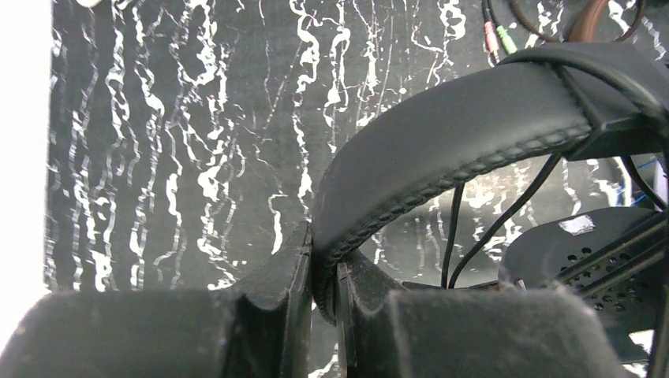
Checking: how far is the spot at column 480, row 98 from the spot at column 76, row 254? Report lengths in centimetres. Straight line: 54.9 centimetres.
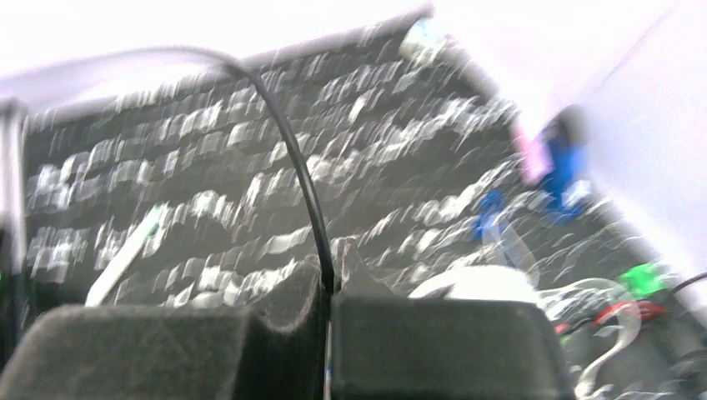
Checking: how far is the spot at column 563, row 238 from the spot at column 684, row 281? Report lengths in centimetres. Straight line: 14.7 centimetres.
